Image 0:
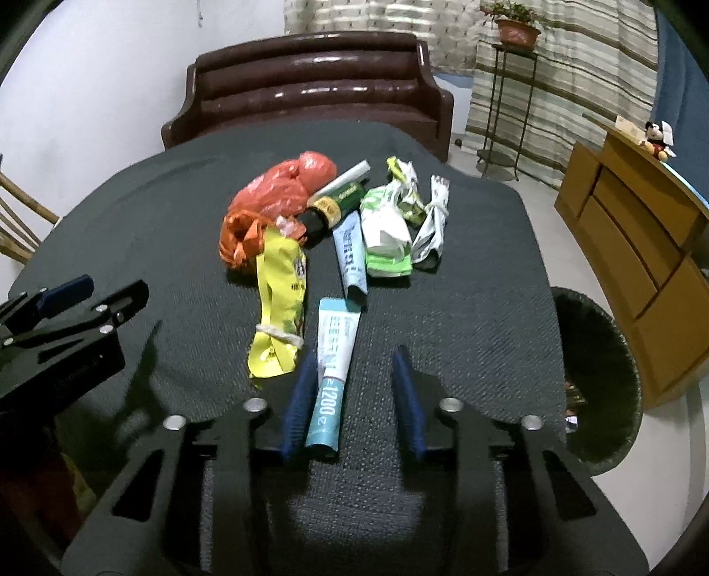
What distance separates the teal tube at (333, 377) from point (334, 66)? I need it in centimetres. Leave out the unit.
216.3
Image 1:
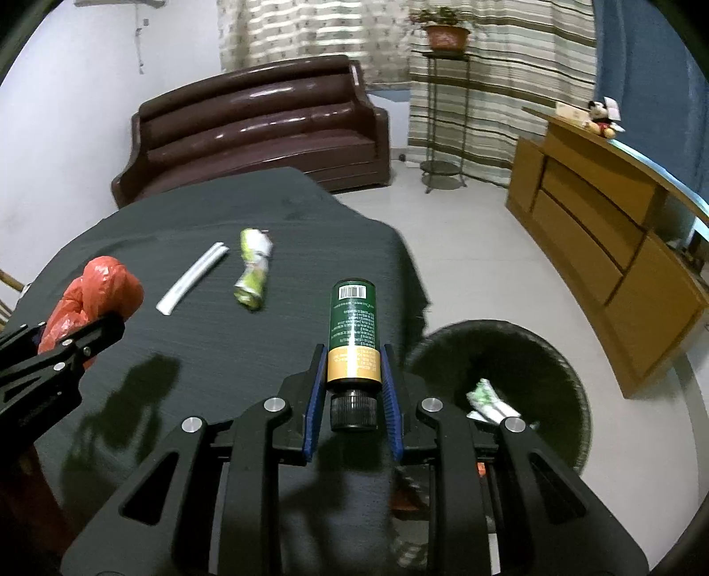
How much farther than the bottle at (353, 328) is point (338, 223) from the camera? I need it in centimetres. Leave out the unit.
17.6
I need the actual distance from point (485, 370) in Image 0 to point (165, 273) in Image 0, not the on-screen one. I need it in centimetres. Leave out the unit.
23.2
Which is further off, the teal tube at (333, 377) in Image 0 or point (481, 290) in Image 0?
point (481, 290) in Image 0
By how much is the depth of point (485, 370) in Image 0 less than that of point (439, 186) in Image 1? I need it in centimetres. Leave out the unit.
156.9
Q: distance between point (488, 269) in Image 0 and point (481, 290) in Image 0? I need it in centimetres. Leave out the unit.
2.2
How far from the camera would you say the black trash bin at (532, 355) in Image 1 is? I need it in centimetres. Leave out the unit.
27.8
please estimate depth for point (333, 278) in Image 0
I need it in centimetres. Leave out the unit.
17.2
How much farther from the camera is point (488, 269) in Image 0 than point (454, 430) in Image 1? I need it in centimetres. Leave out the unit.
10.7
